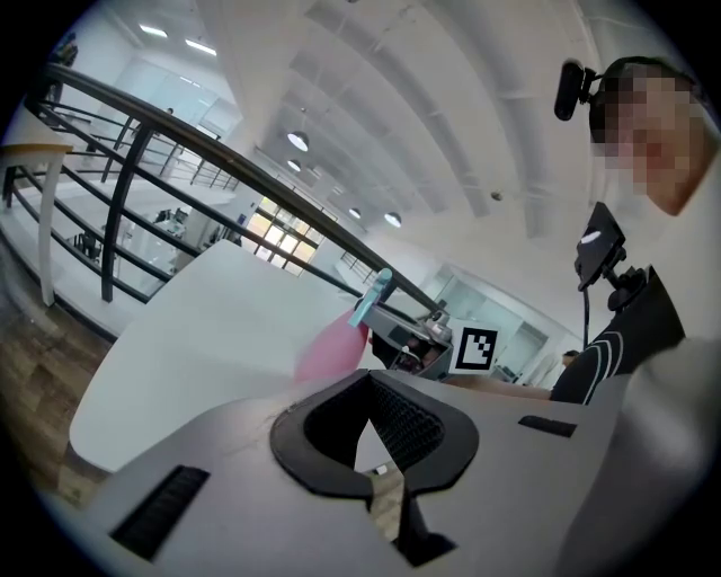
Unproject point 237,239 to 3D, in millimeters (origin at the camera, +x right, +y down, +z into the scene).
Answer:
(-4312, -1692, 4915)

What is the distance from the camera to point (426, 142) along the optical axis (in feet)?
9.24

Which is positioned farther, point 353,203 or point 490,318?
point 353,203

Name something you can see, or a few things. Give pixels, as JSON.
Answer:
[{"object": "spray bottle", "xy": [328, 344]}]

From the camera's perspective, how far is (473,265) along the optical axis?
3.83 meters

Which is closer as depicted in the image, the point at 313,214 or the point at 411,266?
the point at 313,214

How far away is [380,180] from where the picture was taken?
485.2 centimetres

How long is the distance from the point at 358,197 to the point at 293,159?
2.81 meters

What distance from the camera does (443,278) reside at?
5410mm

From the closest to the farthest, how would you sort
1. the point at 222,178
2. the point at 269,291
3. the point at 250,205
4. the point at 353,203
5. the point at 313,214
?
1. the point at 269,291
2. the point at 313,214
3. the point at 222,178
4. the point at 250,205
5. the point at 353,203

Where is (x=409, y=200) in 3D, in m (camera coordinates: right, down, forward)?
(1.470, -2.861, 5.010)

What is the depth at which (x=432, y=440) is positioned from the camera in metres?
0.06

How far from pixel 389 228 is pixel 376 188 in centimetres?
152.1

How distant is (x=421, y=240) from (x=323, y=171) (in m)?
4.38

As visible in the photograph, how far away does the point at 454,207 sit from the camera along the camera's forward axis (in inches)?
168.37

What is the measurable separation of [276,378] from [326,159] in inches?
256.38

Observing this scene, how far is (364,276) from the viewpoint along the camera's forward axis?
20.320 feet

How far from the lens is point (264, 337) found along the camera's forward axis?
0.29m
